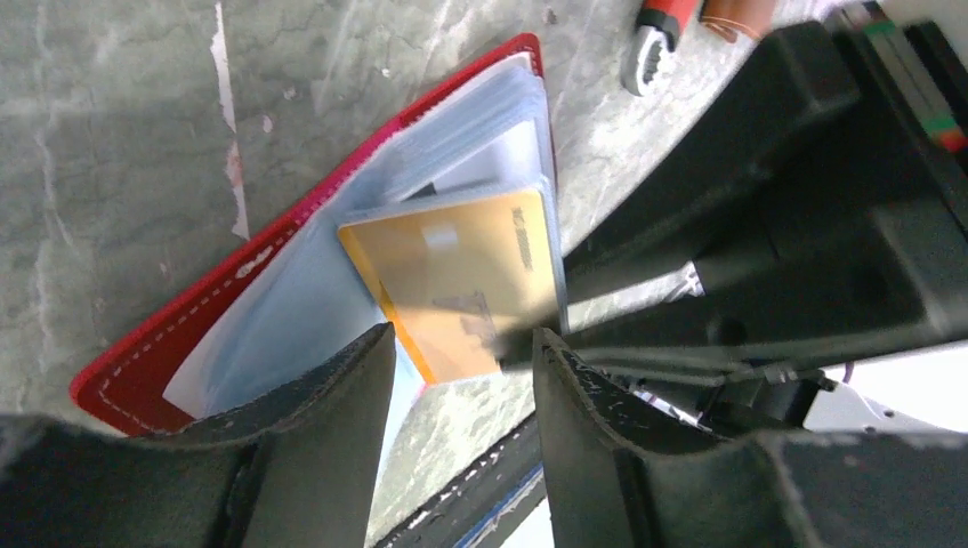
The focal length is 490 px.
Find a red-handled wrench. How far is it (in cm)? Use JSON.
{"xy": [656, 29], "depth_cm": 22.1}
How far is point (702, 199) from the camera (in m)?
0.121
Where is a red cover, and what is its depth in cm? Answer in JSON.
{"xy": [119, 385], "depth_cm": 10.9}
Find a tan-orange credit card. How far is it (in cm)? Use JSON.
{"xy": [452, 262], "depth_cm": 13.8}
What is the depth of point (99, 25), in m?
0.084
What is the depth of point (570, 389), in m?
0.094
